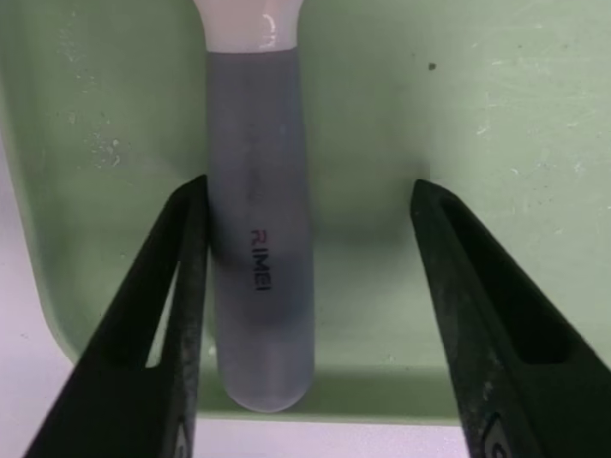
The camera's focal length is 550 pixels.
More than 0.01 m wide: is that true of the grey handle?
[A] Yes
[B] No
A
